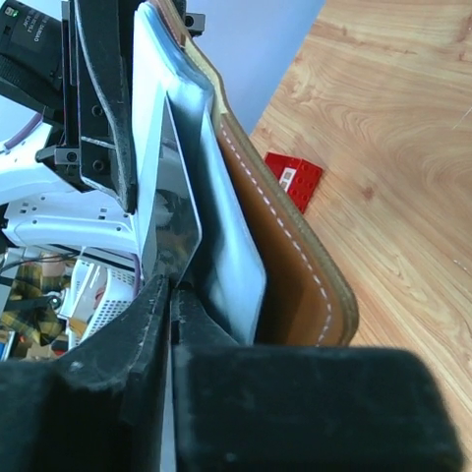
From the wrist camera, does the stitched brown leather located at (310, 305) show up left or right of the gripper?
right
